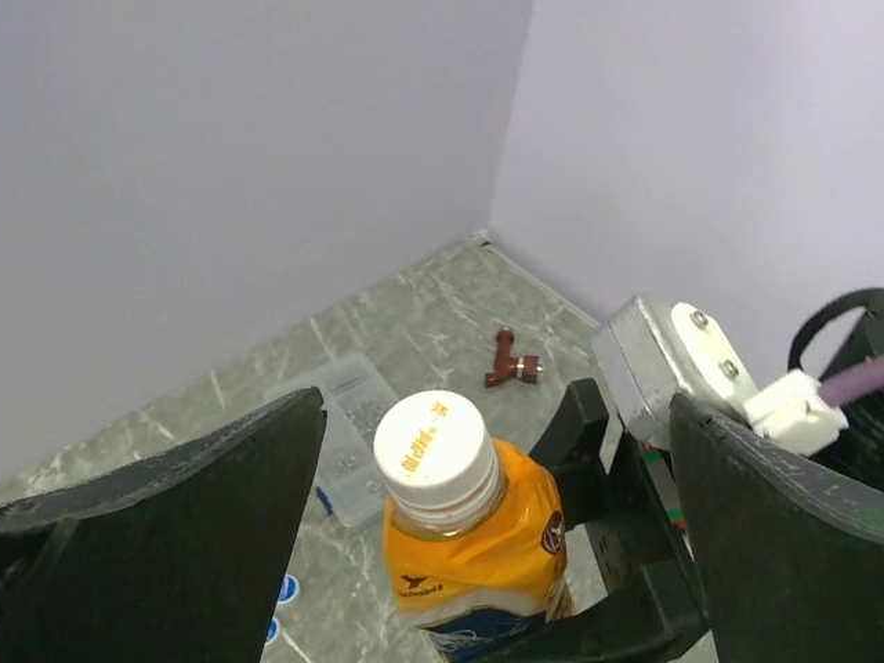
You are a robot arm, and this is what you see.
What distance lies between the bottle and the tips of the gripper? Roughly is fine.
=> 0.04 m
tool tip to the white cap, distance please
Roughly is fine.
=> 0.02 m
